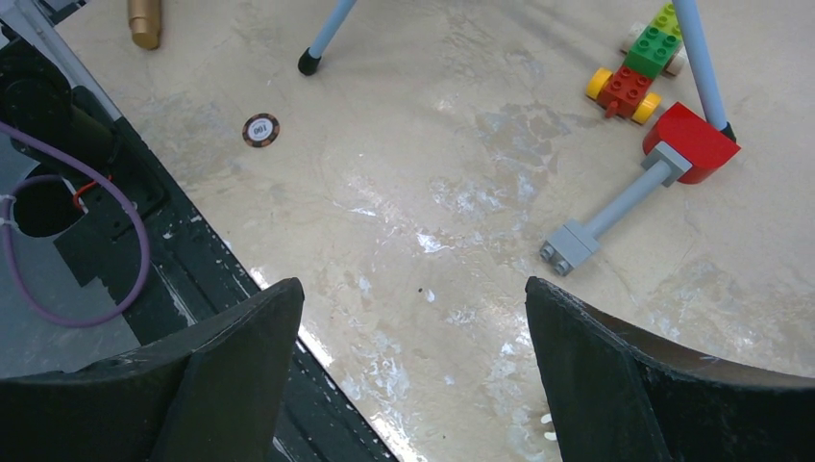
**Counting everything to the gripper's right as seen by the camera, is the red block at (680, 129) one of the things counted?**
yes

**With respect to the small round token at (261, 127), does a leftward slide of the gripper in the camera image move it away from it or toward it?**
toward it

**Sweeping across the picture rightward, which of the small round token at (261, 127) or the red block at (680, 129) gets touched last?**
the red block

